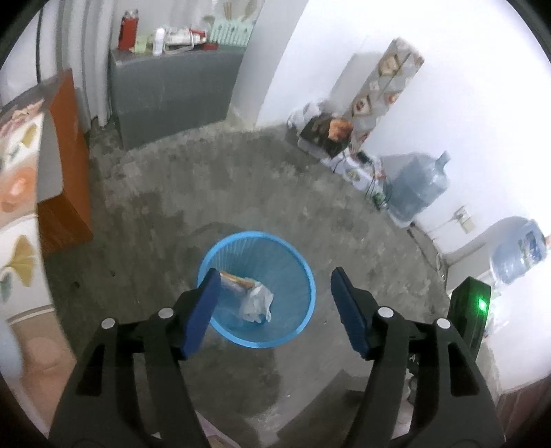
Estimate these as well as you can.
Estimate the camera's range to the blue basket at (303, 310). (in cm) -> 43.8
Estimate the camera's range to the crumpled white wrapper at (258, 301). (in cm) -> 55.7
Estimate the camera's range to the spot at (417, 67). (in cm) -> 65.1
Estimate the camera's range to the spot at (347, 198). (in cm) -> 100.1
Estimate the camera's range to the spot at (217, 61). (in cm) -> 66.1
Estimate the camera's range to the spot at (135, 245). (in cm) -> 54.1
